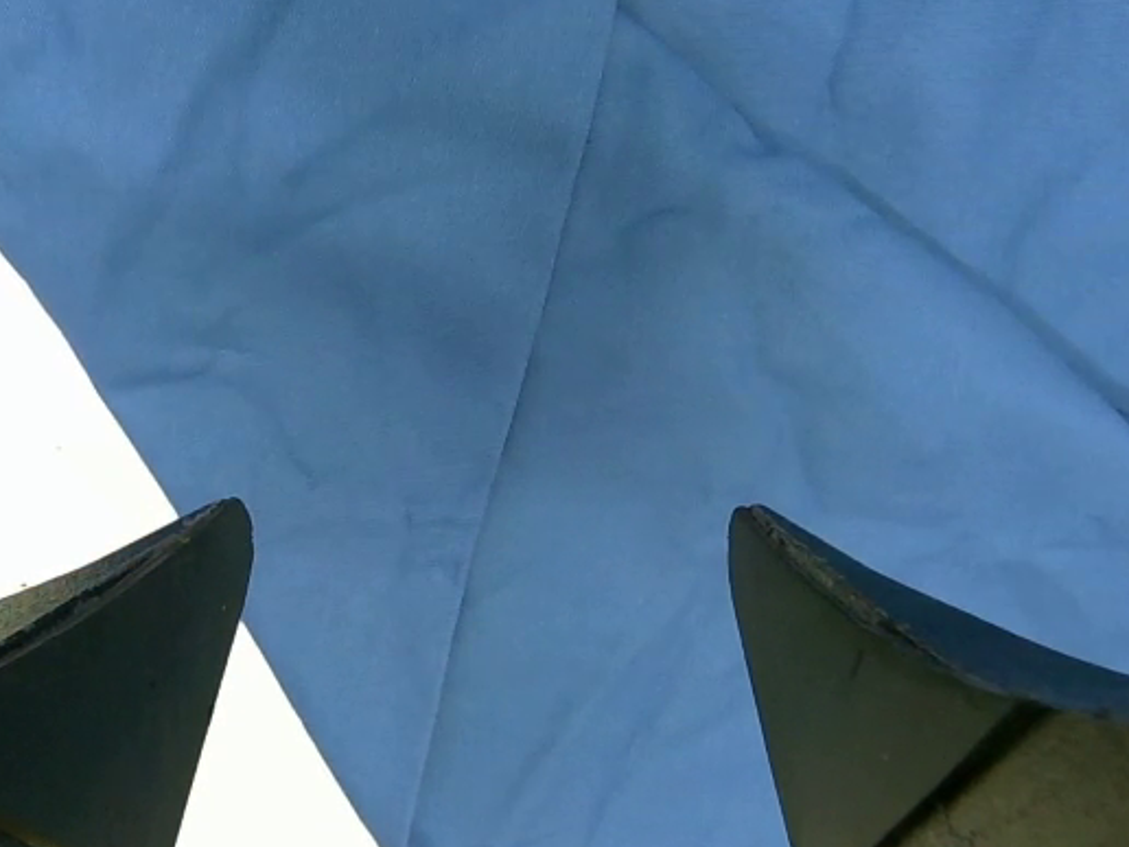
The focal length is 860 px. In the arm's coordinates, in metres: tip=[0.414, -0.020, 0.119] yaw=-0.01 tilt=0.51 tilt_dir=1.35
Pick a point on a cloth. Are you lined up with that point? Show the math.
Cloth: at (504, 235)
Spot straight below the gripper: (467, 348)
Offset right in the picture ≈ 0.011 m
Offset up in the picture ≈ 0.032 m
Picture right, in the arm's axes = (cos(yaw), sin(yaw)) = (cos(-0.01), sin(-0.01)) = (1.000, -0.010)
Picture up, in the arm's axes = (-sin(yaw), cos(yaw)) = (0.010, 1.000)
Move = offset right × picture right + offset up × picture up = 0.011 × (1.000, -0.010) + 0.032 × (0.010, 1.000) = (0.011, 0.032) m
Goal = tip + move = (0.414, -0.020) + (0.011, 0.032) = (0.425, 0.012) m
Length of the move = √(0.011² + 0.032²) = 0.034 m
Lined up (within 0.02 m)? 0.034 ≥ 0.02, so no
